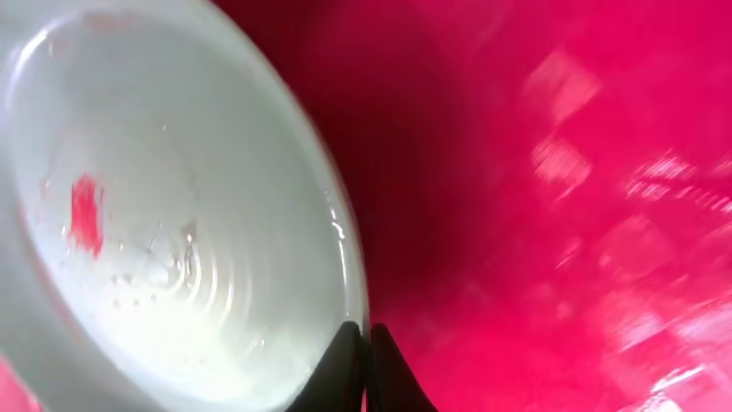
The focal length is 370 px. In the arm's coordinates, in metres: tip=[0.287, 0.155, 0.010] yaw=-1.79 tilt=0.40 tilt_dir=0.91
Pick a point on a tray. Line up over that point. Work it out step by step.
Tray: pixel (549, 172)
Where the gripper would land: (382, 309)
Offset right in the picture ≈ 0.039 m
Offset up in the picture ≈ 0.044 m
Picture right, in the arm's axes = (cos(yaw), sin(yaw)) = (cos(-1.79), sin(-1.79)) = (-0.217, -0.976)
Picture up, in the arm's axes = (-sin(yaw), cos(yaw)) = (0.976, -0.217)
Move = offset right × picture right + offset up × picture up = 0.039 × (-0.217, -0.976) + 0.044 × (0.976, -0.217) = (0.034, -0.048) m
New position = tip + move = (0.287, 0.155) + (0.034, -0.048) = (0.321, 0.107) m
Distance to move = √(0.034² + (-0.048)²) = 0.059 m
Lined up before moving (within 0.02 m)? 0.059 ≥ 0.02, so no
